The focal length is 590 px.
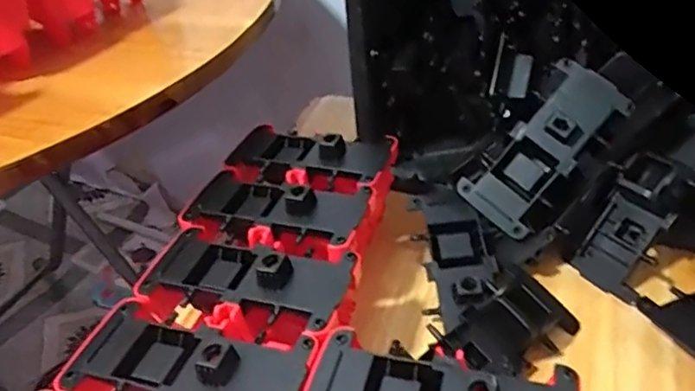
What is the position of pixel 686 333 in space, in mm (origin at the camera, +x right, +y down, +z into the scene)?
(240, 98, 416)

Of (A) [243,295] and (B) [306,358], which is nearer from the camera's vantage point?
(B) [306,358]

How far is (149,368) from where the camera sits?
383mm

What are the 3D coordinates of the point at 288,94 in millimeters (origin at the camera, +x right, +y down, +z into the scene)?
(-131, -223, 1302)

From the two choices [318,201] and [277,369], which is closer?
[277,369]

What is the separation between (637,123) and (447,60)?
20.9 centimetres

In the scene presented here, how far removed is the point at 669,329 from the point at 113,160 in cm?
128.1

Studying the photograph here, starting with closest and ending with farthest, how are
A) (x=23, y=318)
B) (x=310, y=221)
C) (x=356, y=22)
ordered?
1. (x=310, y=221)
2. (x=356, y=22)
3. (x=23, y=318)

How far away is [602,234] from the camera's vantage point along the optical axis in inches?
20.42

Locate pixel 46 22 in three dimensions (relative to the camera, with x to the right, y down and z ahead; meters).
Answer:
(-0.285, -0.164, 0.557)

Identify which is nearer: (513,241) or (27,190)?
(513,241)

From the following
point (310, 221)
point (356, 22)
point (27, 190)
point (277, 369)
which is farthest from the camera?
point (27, 190)

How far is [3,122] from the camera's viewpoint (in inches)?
17.17

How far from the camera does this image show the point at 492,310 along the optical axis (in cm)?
45.3

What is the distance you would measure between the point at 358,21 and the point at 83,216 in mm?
963

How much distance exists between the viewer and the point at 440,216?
52.9 cm

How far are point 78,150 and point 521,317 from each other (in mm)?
348

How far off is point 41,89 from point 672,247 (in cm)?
56.4

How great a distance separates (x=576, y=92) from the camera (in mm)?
500

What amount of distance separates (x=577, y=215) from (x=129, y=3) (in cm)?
50.8

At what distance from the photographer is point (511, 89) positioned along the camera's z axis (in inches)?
23.08

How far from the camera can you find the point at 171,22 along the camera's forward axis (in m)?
0.600

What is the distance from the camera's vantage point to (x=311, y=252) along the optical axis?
448 millimetres
